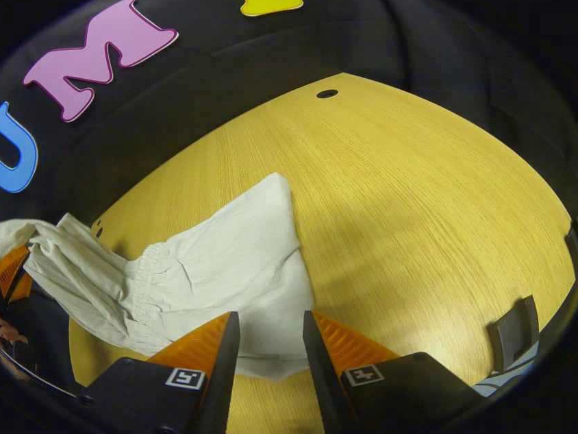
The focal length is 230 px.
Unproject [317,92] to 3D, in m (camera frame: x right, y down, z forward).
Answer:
(0.081, -0.361, 0.476)

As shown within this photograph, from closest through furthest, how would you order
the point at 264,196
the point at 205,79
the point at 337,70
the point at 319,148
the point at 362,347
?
the point at 362,347 → the point at 264,196 → the point at 319,148 → the point at 205,79 → the point at 337,70

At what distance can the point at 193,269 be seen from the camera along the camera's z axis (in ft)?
0.84

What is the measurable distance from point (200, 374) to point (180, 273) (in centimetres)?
22.6

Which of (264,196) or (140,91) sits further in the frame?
(140,91)

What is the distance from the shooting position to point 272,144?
0.40 meters

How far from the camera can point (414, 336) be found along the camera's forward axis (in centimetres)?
13.2

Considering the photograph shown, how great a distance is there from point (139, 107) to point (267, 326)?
1.968ft

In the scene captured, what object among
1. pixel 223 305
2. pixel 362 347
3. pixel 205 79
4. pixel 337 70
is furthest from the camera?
pixel 337 70

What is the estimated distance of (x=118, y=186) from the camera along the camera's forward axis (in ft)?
1.86

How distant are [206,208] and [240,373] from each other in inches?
11.65

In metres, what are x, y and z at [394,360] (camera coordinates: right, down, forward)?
(0.049, 0.071, 0.069)

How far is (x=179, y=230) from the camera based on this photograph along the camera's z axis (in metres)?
0.36

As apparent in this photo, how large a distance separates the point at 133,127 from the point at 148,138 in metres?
0.06

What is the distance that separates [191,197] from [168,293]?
0.23 m

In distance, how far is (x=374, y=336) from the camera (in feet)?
0.49

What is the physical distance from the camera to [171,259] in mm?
284

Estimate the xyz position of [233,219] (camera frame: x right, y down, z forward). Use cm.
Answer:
(-6.9, 0.3, 27.1)

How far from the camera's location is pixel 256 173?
360mm

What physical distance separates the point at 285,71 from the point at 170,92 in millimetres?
309

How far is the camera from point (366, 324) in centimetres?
15.8

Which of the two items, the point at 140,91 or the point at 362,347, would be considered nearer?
the point at 362,347

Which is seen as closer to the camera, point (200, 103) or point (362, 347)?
point (362, 347)
